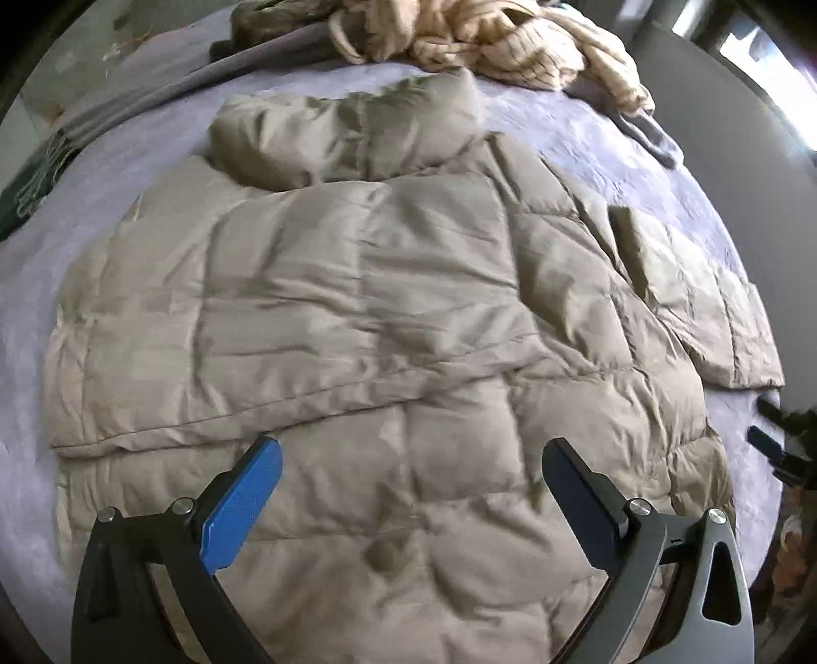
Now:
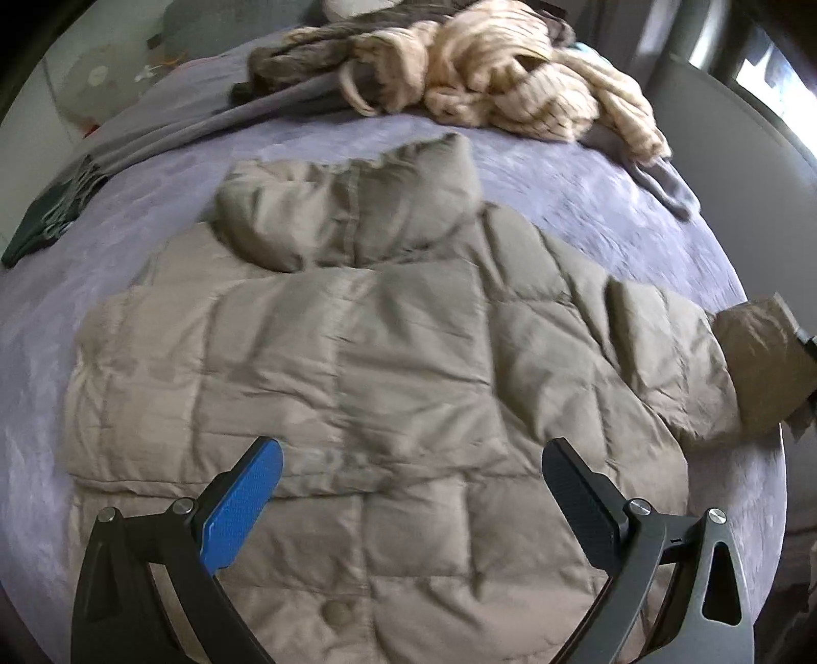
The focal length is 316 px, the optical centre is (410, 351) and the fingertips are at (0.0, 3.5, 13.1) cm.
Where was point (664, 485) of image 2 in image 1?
[685, 394]
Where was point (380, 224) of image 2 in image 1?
[392, 141]
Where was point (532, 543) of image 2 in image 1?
[584, 444]
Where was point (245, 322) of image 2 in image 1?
[253, 236]
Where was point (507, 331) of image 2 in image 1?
[526, 239]
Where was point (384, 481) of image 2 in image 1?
[428, 384]
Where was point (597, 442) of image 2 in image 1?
[622, 347]
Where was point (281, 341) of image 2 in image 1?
[298, 248]
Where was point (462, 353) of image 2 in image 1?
[490, 255]
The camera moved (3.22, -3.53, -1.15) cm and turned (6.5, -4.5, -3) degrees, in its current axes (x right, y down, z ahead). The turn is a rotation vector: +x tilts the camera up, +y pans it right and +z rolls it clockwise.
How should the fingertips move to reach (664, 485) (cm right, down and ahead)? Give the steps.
Match in image 1: (685, 394)
Lens distortion: too large to triangulate
Estimated depth ~ 15.7 cm
Right of the camera ~ 18.3 cm
Down from the camera ~ 9.7 cm
Offset = (right, down, depth) - fingertips = (18.3, 9.7, 15.7) - (0.0, 3.5, 13.1) = (18.3, 6.2, 2.6) cm
Between the fingers? no
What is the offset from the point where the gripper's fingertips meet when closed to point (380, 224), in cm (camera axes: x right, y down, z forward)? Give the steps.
Match in image 1: (392, 141)
Lens distortion: large, but it has little effect on this depth
Corrected for the turn = (392, 141) rotated by (-6.5, 4.5, 3) degrees = (427, 189)
Shift in x = 427 - 380 = 47 px
Pixels from centre = 427 - 410 = 17 px
Depth = (focal length * move right - pixels from centre * move ahead) / shift = (316 * 3.22 - 17 * (-1.15)) / 47 = (1017.52 - (-19.55)) / 47 = 1037.07 / 47 = 22.1 cm
Right of the camera ~ -2.3 cm
Down from the camera ~ -9.4 cm
Offset = (right, down, depth) - fingertips = (-2.3, -9.4, 22.1) - (0.0, 3.5, 13.1) = (-2.3, -12.9, 9.0) cm
Between the fingers? no
